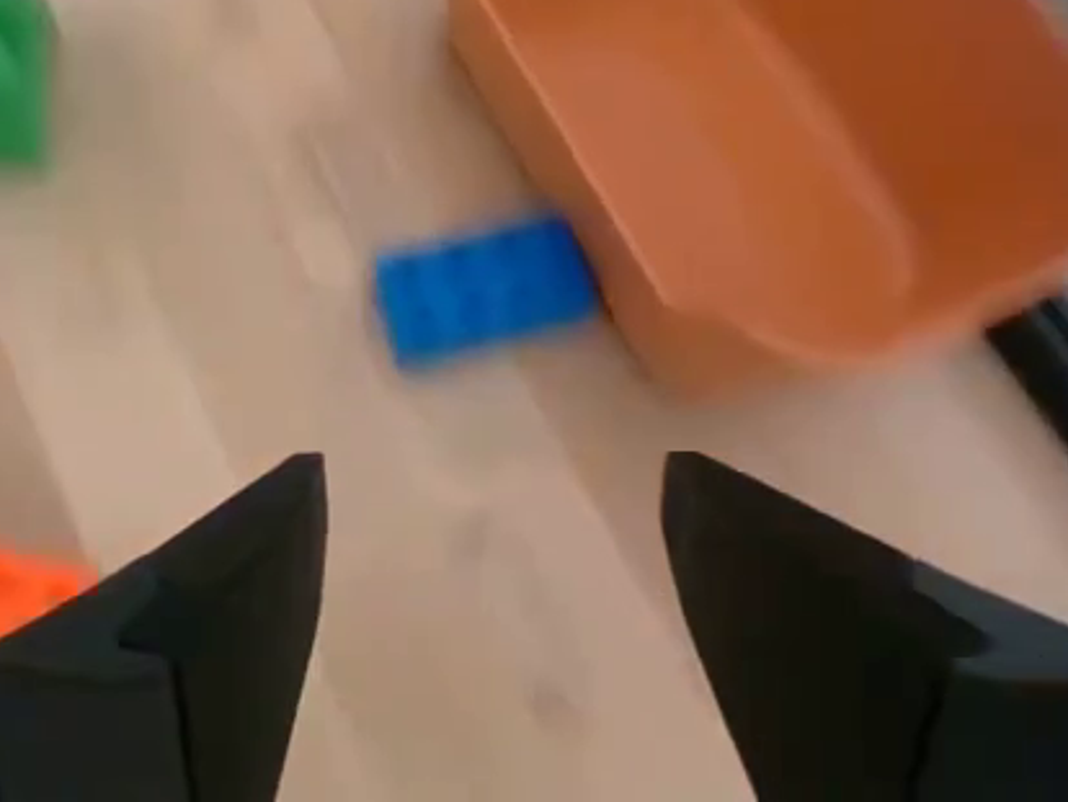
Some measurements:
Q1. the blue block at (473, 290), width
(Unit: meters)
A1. That'd be about 0.03m.

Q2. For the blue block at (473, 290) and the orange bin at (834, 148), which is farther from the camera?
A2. The farther one is the orange bin.

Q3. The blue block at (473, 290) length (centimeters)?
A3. Somewhere around 6cm.

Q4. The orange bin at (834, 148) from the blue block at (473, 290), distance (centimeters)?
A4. Approximately 16cm.

